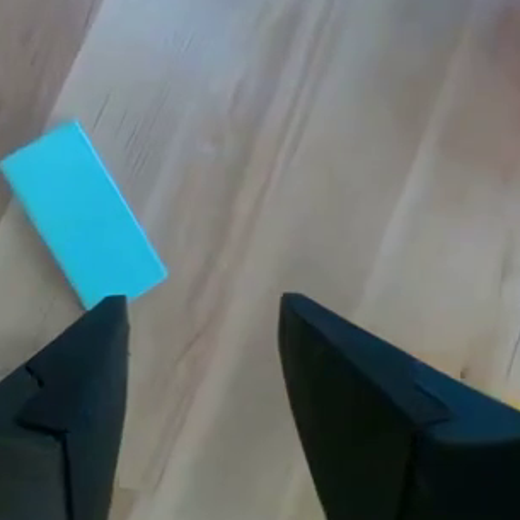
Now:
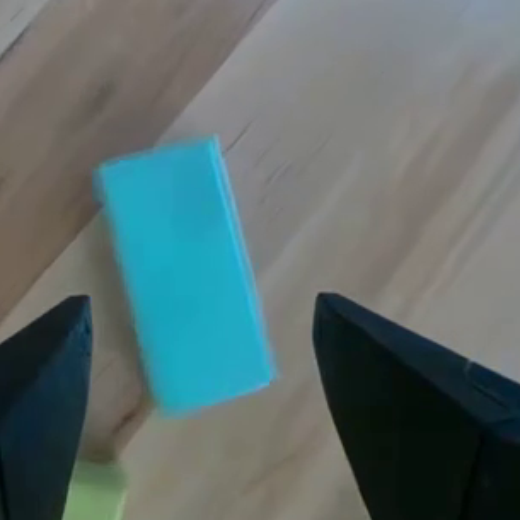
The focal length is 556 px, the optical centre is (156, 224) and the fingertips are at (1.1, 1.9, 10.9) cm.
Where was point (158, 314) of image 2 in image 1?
[70, 251]
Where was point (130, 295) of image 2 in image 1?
[48, 244]
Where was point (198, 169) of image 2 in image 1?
[74, 146]
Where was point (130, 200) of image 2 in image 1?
[28, 178]
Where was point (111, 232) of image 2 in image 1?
[22, 204]
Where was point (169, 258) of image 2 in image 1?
[67, 211]
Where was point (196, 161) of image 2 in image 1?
[71, 140]
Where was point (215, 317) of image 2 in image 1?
[111, 243]
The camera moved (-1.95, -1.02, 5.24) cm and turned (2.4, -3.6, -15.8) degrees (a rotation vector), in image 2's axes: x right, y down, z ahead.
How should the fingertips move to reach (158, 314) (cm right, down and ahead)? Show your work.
Same point in image 1: (70, 251)
Lens distortion: small
Corrected for the turn = (70, 251) rotated by (-2.4, 3.6, 15.8) degrees = (98, 254)
Shift in x = 98 - 158 = -60 px
Pixels from centre = 98 - 156 = -58 px
Depth = (focal length * move right - pixels from centre * move ahead) / shift = (556 * (-1.95) - (-58) * 5.24) / (-60) = (-1084.2 - (-303.92)) / (-60) = -780.28 / (-60) = 13.0 cm
Right of the camera = (x - centre x) * depth / focal length = (158 - 156) * 13.0 / 556 = 0.0 cm
Down from the camera = (y - centre y) * depth / focal length = (314 - 224) * 13.0 / 556 = 2.1 cm
From the fingertips = (right, down, depth) - fingertips = (0.0, 2.1, 13.0) - (1.1, 1.9, 10.9) = (-1.1, 0.2, 2.1) cm
Would the fingertips close on that exact spot? no
